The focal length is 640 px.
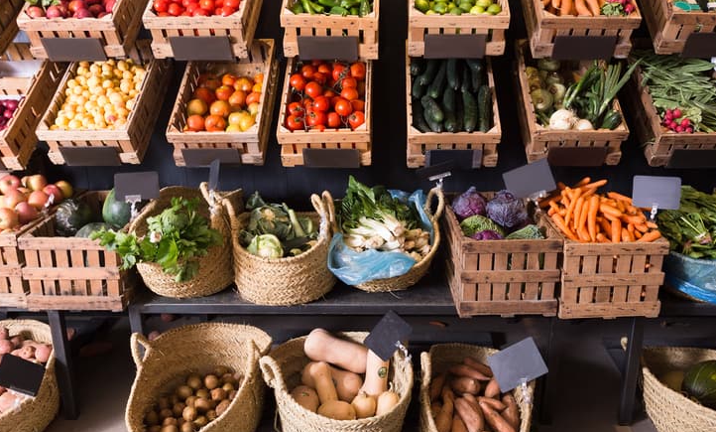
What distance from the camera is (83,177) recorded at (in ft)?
11.7

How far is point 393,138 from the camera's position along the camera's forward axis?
3368 mm

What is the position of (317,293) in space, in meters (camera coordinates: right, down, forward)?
(-0.17, 0.34, 2.83)

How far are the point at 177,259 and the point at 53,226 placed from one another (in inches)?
34.4

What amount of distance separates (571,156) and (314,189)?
4.52ft

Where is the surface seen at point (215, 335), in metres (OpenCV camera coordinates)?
(-0.67, 0.56, 3.08)

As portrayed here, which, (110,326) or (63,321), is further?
(110,326)

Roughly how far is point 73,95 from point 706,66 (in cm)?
286

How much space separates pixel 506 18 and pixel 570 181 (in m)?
1.17

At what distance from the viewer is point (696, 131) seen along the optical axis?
2.74m

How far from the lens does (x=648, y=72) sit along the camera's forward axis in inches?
114

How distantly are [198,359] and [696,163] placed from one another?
8.06 ft

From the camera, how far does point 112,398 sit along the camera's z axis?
3209 mm

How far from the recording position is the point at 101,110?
2.90 m

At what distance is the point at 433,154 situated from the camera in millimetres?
2815

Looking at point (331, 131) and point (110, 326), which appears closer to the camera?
point (331, 131)

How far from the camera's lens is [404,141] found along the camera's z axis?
11.1ft

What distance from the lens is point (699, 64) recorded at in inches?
113

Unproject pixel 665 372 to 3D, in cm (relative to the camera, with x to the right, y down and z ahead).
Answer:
(147, 75, 307)

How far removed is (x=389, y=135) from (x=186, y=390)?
1.58 m

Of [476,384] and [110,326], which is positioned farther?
[110,326]
